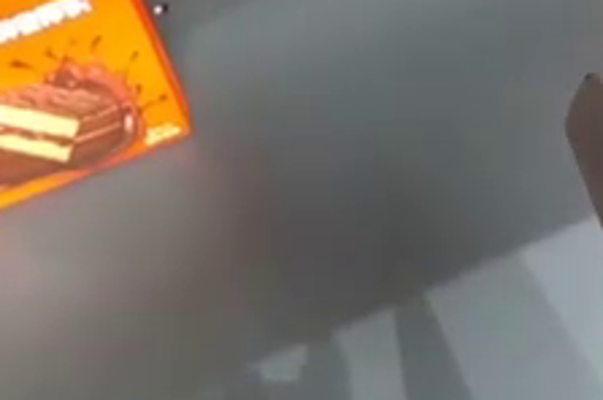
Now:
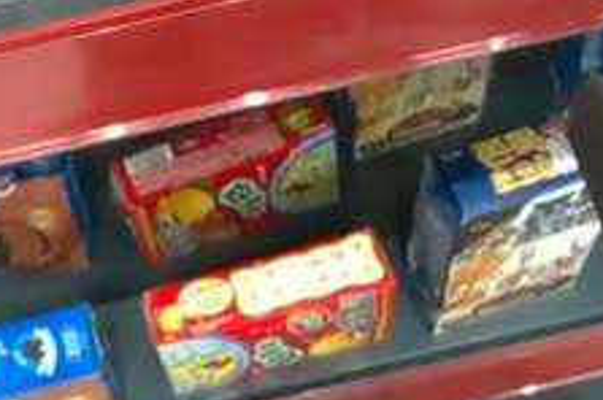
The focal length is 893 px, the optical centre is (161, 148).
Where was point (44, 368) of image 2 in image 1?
out of view
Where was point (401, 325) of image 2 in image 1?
out of view
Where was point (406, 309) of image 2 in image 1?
out of view
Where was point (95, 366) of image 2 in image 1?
out of view
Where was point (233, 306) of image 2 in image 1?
out of view
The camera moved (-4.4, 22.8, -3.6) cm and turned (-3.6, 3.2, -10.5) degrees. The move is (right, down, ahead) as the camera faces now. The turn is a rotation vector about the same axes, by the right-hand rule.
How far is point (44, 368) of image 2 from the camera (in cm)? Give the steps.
Match in image 1: out of view, so can't triangulate
Estimated depth ≈ 50.7 cm
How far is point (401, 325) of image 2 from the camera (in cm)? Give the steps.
Match in image 1: out of view, so can't triangulate
Estimated depth ≈ 56.4 cm
